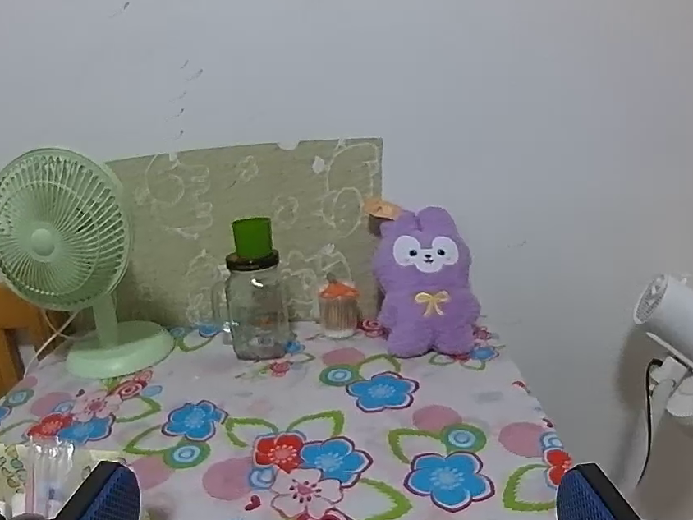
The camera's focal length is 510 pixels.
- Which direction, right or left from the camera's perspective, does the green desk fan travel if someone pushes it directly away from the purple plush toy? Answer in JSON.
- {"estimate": "left"}
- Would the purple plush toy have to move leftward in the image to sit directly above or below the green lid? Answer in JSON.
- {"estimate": "yes"}
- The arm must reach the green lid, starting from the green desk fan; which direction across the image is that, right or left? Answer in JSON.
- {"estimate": "right"}
